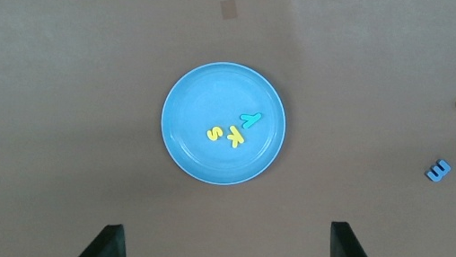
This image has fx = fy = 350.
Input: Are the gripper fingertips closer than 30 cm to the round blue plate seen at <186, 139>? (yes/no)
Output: No
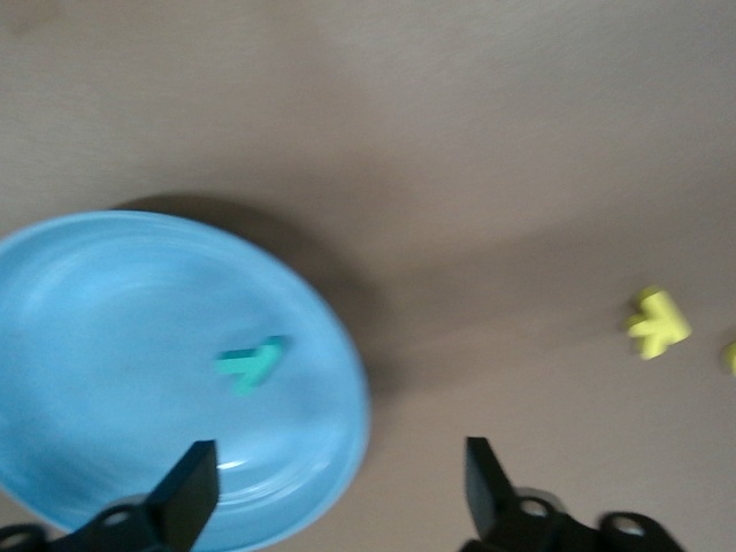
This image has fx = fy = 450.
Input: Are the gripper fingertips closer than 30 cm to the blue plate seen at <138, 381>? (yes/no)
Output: Yes
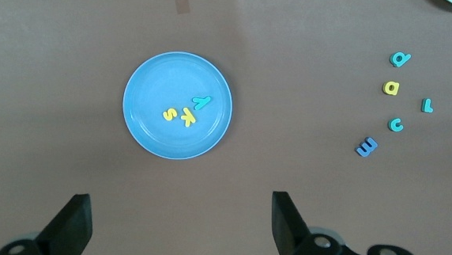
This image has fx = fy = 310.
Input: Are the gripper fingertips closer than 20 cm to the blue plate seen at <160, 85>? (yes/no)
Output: No
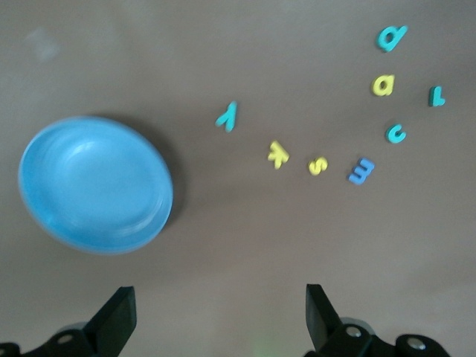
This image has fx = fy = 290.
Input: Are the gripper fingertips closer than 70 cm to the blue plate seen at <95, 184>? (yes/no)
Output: Yes
